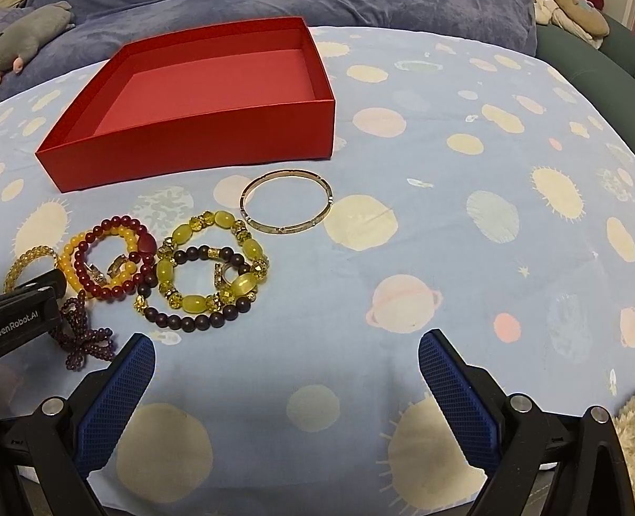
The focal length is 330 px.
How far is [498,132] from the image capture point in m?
0.275

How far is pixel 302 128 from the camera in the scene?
21.2 cm

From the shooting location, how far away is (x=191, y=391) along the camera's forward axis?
144 mm

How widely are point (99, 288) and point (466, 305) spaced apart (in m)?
0.215

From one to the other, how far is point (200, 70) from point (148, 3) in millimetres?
1025

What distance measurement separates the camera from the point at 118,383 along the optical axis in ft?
0.262

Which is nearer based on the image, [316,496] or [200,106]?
[316,496]

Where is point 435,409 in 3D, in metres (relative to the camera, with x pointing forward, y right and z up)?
(0.142, 0.059, -0.074)

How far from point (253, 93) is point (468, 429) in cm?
32.4

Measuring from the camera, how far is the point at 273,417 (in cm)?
14.0

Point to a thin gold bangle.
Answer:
(286, 203)

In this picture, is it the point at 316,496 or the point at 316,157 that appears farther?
the point at 316,157

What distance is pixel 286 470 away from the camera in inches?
4.94

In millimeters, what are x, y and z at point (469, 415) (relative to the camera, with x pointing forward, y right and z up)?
(77, 43, -44)

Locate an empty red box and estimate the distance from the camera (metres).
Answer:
[202,103], 0.288 metres

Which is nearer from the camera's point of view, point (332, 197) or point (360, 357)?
point (360, 357)

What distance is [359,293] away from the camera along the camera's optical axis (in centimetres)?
17.8

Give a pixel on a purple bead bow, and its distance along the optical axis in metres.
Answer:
(84, 337), 0.139 metres

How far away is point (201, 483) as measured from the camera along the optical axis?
0.389ft

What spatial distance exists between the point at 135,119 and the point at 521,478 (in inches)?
14.72
